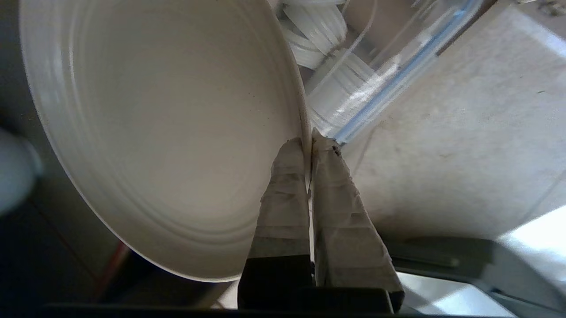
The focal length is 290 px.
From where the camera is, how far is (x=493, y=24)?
491 mm

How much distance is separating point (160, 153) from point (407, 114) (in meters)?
0.563

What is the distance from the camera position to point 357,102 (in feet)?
1.132

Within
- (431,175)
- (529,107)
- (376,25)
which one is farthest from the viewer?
(431,175)

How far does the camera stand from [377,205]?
72.5 cm

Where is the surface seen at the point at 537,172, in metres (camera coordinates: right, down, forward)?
(0.478, 0.022, 0.527)

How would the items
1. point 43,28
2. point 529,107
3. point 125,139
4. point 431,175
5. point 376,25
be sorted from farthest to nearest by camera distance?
point 431,175
point 529,107
point 376,25
point 125,139
point 43,28

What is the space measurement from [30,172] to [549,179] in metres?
0.823

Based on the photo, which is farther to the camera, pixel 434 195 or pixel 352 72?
pixel 434 195

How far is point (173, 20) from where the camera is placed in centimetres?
15.1

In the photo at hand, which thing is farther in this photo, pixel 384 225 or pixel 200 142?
pixel 384 225

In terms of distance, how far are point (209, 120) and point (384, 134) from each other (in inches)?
22.02

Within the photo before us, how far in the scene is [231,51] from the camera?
0.146m

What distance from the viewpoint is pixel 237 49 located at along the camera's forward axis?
143mm

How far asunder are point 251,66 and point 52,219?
1.331ft

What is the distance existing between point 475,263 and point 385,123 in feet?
1.067

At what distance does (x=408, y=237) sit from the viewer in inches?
27.97

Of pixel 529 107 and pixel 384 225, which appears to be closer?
pixel 529 107

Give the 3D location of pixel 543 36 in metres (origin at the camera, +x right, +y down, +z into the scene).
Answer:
(0.431, -0.207, 0.466)

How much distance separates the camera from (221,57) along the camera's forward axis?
0.494 ft

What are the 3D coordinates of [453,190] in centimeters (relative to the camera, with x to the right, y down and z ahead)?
(37.1, 6.6, 61.6)

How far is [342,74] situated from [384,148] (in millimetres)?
363

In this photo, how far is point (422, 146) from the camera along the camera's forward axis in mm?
622
